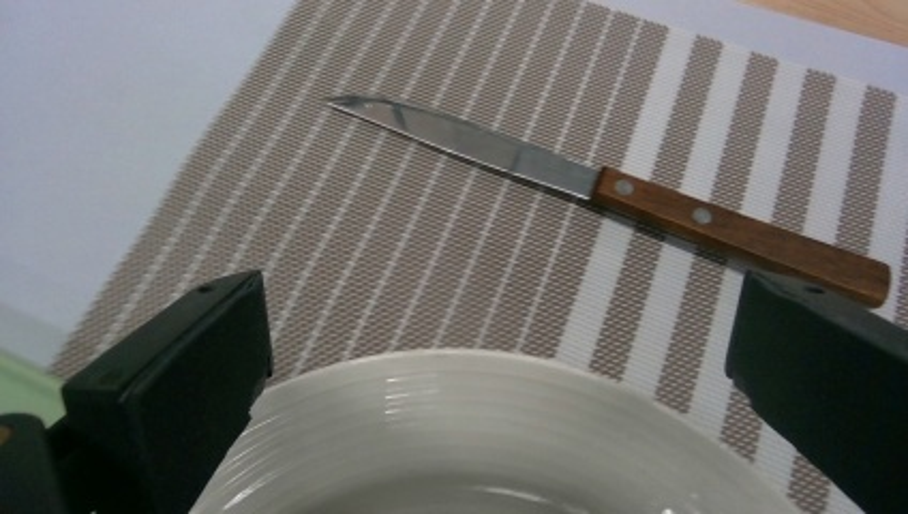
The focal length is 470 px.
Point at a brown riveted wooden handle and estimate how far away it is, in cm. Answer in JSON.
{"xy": [729, 232], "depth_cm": 15.4}
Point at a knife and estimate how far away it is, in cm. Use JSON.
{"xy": [782, 251], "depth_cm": 15.2}
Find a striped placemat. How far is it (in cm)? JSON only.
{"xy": [418, 253], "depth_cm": 16.4}
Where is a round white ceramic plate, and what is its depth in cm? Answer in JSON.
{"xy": [455, 431], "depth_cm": 11.6}
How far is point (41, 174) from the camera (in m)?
0.174
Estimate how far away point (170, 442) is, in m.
0.062
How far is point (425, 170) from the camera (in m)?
0.174
